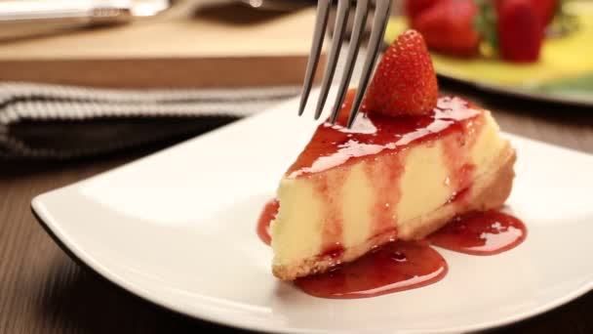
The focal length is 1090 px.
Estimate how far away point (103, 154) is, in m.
0.501
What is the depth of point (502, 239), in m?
0.402
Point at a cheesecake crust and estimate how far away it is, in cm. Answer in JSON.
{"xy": [422, 225], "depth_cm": 41.2}
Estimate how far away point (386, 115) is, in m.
0.410
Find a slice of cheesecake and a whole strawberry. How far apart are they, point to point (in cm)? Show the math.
Slice of cheesecake: pixel (388, 169), depth ≈ 39.5 cm
Whole strawberry: pixel (404, 79), depth ≈ 40.5 cm
Difference across the image ≈ 3.4 cm
Depth difference = 40.5 − 39.5 = 1.0 cm
Straight-line distance = √(difference across the image² + depth difference²) = √(3.4² + 1.0²) = 3.5 cm
